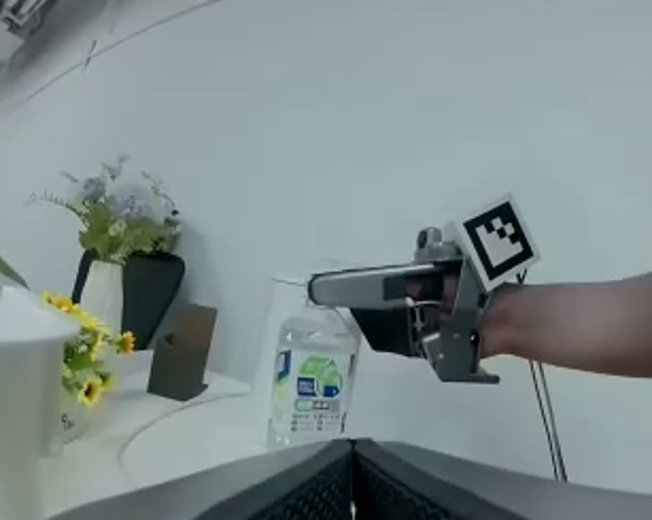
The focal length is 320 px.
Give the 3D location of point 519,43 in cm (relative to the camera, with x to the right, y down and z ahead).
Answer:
(53.1, -62.7, 73.0)

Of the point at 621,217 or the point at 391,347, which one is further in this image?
the point at 621,217

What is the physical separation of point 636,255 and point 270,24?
4.562 feet

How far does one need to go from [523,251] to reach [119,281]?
580 millimetres

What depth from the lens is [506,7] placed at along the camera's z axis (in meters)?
0.750

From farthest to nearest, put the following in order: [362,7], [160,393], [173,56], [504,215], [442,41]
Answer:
[173,56], [362,7], [442,41], [160,393], [504,215]

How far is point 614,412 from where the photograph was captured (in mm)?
534

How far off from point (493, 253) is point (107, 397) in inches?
22.87

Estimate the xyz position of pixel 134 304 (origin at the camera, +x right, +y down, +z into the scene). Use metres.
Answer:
(-0.591, 0.130, 0.914)

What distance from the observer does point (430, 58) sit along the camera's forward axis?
0.827 metres

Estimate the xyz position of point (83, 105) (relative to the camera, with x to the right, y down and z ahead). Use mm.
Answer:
(-1466, -954, 1624)

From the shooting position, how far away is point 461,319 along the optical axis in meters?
0.236

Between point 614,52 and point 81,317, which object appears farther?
point 614,52

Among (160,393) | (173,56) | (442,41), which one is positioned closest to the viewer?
(160,393)

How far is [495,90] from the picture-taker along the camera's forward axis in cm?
74.6

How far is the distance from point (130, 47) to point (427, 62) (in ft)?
5.398

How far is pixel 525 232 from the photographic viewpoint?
242mm

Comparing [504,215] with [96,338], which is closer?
[504,215]

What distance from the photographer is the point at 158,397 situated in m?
0.496

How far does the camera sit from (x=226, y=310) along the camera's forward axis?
38.98 inches

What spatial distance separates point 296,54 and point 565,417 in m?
1.333

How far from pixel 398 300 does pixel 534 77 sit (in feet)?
2.807

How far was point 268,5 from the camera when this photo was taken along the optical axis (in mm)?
1107
